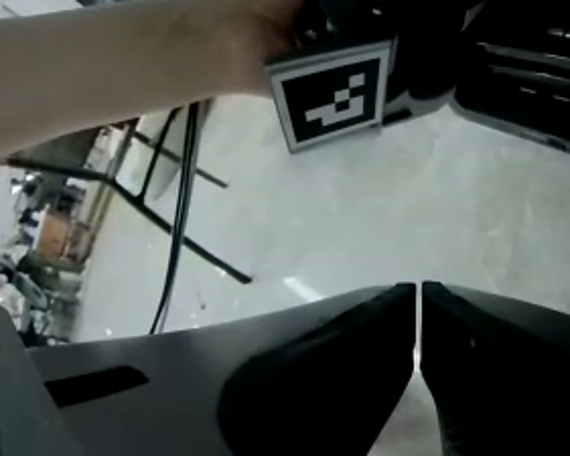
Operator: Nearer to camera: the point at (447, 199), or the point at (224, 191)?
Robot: The point at (447, 199) sits closer.
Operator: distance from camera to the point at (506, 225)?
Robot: Depth: 32.3 cm.
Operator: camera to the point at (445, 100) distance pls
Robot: Maybe 15.5 cm.
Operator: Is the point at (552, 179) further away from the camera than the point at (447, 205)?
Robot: No.
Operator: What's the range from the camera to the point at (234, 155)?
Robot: Roughly 107.2 cm from the viewpoint.
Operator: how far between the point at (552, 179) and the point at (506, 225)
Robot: It comes to 8.6 cm.
